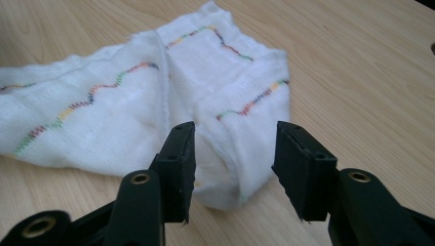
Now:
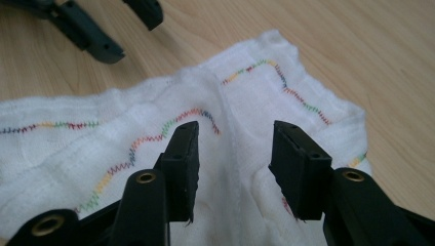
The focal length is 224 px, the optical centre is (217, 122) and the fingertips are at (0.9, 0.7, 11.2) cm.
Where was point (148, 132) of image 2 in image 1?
[104, 81]
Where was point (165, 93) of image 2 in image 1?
[118, 53]
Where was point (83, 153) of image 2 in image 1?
[46, 91]
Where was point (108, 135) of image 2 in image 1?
[68, 81]
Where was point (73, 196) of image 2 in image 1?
[39, 117]
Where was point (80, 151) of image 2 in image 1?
[43, 89]
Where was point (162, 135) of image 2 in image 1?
[117, 84]
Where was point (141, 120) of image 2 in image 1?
[97, 72]
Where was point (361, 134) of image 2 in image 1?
[283, 68]
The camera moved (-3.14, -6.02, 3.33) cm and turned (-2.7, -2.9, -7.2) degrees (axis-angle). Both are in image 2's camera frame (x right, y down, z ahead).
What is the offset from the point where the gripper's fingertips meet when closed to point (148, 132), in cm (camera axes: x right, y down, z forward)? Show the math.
Match in image 1: (104, 81)
Lens distortion: small
Corrected for the turn = (104, 81) rotated by (2.7, 2.9, 7.2) degrees = (123, 58)
Shift in y = 58 - 132 = -74 px
Pixels from centre = 58 - 122 = -64 px
Depth = (focal length * move down - pixels from centre * move ahead) / shift = (224 * (-6.02) - (-64) * 3.33) / (-74) = (-1348.48 - (-213.12)) / (-74) = -1135.36 / (-74) = 15.3 cm
Right of the camera = (x - centre x) * depth / focal length = (148 - 217) * 15.3 / 224 = -4.7 cm
Down from the camera = (y - centre y) * depth / focal length = (132 - 122) * 15.3 / 224 = 0.7 cm
Offset = (right, down, depth) - fingertips = (-4.7, 0.7, 15.3) - (0.9, 0.7, 11.2) = (-5.6, 0.0, 4.1) cm
Is that point where the fingertips would close? no
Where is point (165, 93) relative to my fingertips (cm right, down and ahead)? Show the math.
Match in image 1: (118, 53)
Lens distortion: small
Corrected for the turn = (118, 53) rotated by (2.7, 2.9, 7.2) degrees = (140, 32)
Shift in y = 32 - 93 = -61 px
Pixels from centre = 32 - 122 = -90 px
Depth = (focal length * move down - pixels from centre * move ahead) / shift = (224 * (-6.02) - (-90) * 3.33) / (-61) = (-1348.48 - (-299.7)) / (-61) = -1048.78 / (-61) = 17.2 cm
Right of the camera = (x - centre x) * depth / focal length = (165 - 217) * 17.2 / 224 = -4.0 cm
Down from the camera = (y - centre y) * depth / focal length = (93 - 122) * 17.2 / 224 = -2.2 cm
Offset = (right, down, depth) - fingertips = (-4.0, -2.2, 17.2) - (0.9, 0.7, 11.2) = (-4.9, -2.9, 6.0) cm
Is that point where the fingertips would close? no
